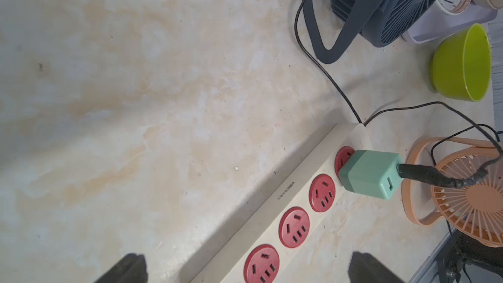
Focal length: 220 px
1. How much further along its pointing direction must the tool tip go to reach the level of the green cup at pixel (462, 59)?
About 10.3 inches
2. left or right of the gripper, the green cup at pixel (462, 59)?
Right
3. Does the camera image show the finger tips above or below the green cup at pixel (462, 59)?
Below
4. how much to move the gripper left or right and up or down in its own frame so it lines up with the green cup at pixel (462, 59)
12.4 inches to the right / 1.3 inches up
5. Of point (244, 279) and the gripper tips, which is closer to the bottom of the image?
Point (244, 279)
